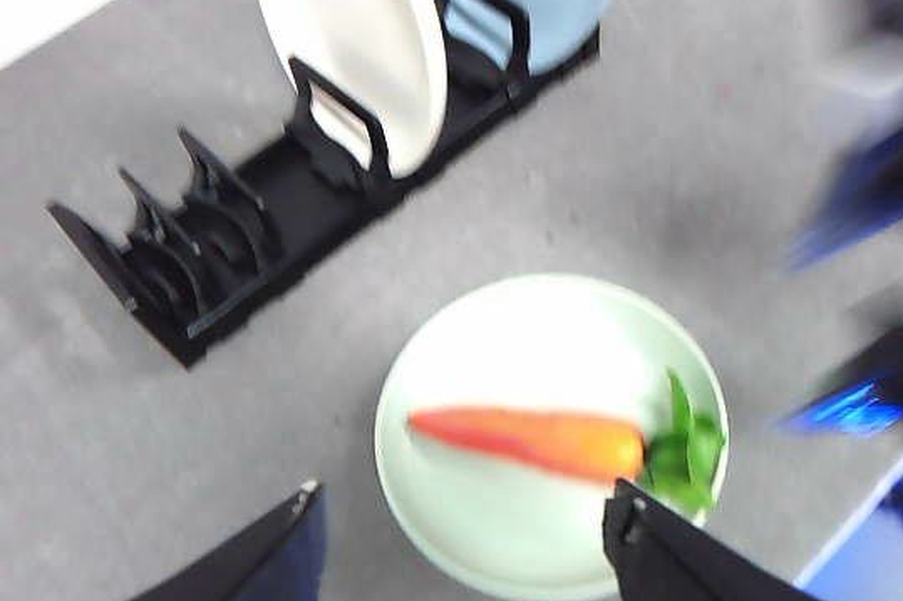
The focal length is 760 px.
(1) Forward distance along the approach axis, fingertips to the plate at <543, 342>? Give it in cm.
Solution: ~35.1 centimeters.
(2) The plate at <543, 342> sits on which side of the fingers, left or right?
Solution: Right.
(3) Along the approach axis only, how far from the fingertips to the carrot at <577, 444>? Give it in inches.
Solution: ~10.3 inches.
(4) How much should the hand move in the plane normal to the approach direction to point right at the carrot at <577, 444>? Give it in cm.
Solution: Right by 6.1 centimeters; down by 12.4 centimeters.
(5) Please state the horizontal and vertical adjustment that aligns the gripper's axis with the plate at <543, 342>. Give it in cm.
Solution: Right by 4.9 centimeters; down by 9.5 centimeters.
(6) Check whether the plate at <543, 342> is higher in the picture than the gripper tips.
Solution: Yes.
